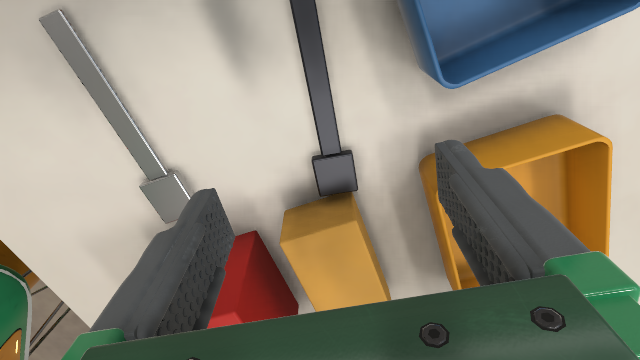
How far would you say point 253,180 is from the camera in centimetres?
27.9

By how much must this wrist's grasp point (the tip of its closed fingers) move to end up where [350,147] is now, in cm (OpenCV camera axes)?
(2.0, -3.1, 11.2)

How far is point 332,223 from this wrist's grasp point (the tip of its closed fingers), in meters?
0.101

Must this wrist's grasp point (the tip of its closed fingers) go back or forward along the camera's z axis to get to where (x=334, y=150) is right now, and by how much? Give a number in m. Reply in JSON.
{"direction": "forward", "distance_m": 0.109}

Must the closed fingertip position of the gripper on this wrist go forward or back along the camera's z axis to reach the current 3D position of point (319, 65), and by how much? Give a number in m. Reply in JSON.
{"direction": "forward", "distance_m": 0.080}

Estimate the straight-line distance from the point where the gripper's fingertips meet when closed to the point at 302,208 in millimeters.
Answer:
133

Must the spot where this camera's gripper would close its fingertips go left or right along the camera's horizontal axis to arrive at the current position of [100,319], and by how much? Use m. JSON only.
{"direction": "left", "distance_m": 0.062}

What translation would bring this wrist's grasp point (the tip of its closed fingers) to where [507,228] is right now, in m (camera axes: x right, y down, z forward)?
(0.045, 0.007, -0.064)

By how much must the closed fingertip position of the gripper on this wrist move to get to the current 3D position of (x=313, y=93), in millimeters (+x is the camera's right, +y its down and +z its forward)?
(-8, -66, 89)

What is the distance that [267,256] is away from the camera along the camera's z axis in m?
0.306

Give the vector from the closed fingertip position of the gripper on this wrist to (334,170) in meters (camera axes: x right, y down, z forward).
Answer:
(0.008, -0.013, 0.112)

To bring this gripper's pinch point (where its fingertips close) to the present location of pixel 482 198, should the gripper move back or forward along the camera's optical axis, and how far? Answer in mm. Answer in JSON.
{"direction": "back", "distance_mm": 51}

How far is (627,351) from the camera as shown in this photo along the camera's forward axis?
0.158ft

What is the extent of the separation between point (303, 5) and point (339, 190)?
13.3 centimetres

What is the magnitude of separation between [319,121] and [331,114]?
0.033ft

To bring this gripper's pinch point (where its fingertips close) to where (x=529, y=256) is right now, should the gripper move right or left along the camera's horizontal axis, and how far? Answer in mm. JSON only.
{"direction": "right", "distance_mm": 45}

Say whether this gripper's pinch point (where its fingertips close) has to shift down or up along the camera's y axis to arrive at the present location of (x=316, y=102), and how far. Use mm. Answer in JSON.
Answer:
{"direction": "up", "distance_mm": 61}

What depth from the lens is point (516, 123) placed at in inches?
10.11

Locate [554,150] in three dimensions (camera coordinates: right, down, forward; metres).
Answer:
(0.145, -0.018, 0.214)
